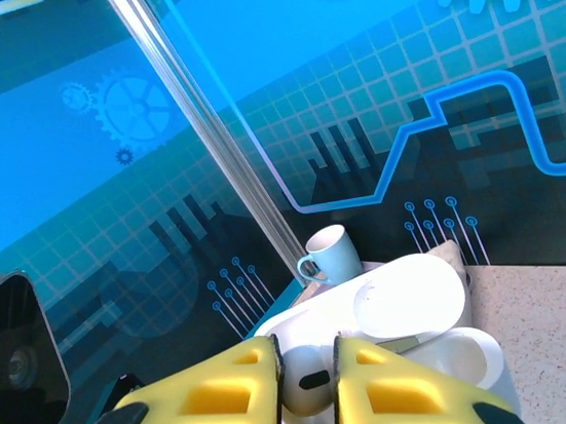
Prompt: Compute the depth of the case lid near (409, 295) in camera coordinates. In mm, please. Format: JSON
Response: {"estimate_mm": 104}

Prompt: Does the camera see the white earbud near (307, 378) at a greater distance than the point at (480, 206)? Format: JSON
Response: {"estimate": false}

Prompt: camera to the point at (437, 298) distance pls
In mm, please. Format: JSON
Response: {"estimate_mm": 102}

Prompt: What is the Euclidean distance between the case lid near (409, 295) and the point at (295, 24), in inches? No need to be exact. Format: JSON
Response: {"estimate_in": 22}

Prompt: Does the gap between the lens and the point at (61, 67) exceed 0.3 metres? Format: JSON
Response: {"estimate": true}

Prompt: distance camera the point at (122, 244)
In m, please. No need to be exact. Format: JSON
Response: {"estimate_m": 0.72}

